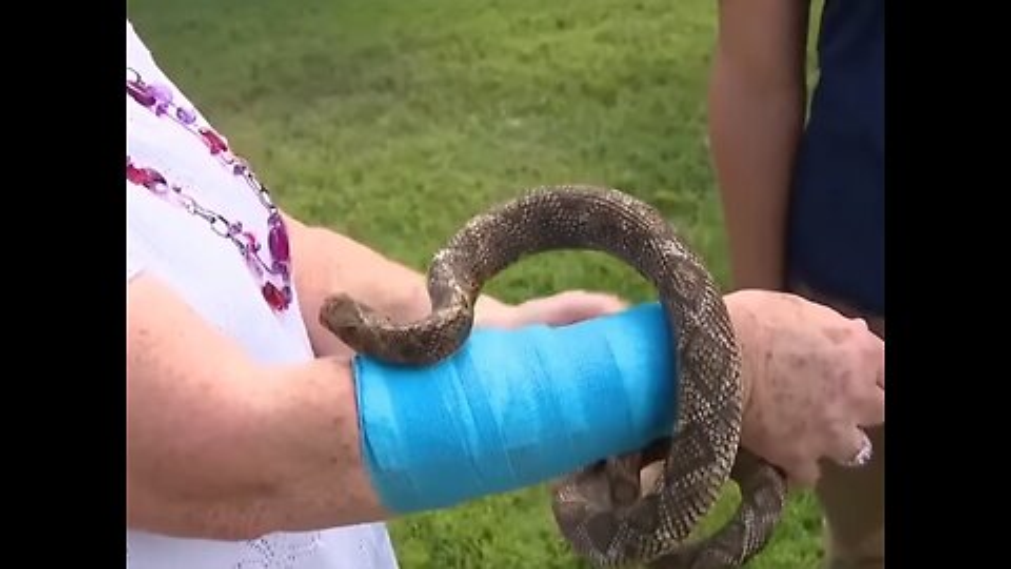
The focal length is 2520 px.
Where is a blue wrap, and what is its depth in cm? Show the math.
Pixel: (517, 409)
Endpoints: (365, 452), (672, 363)
Apparent size = √((672 − 365)² + (452 − 363)²) = 320 px
Physical size ≈ 15.5 cm
Distance = focal length × physical size ÷ apparent size = 2520 × 15.5 ÷ 320 = 122.1 cm
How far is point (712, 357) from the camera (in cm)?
125.6
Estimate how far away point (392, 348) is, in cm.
124.5
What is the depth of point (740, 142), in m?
1.782
